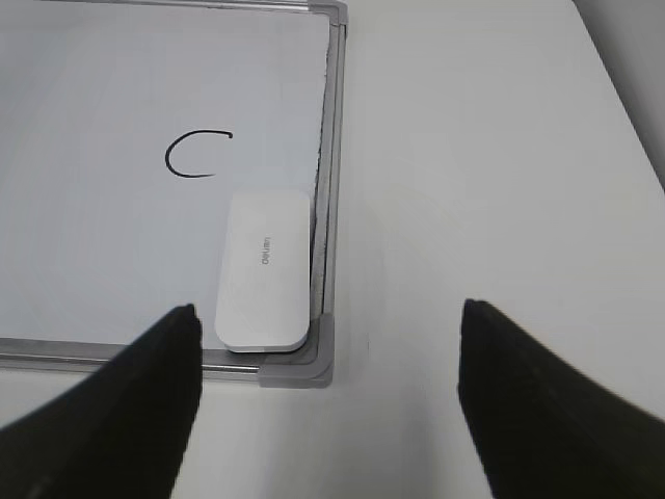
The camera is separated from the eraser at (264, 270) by 39.4 centimetres.
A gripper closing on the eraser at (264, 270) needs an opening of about 6.8 centimetres.
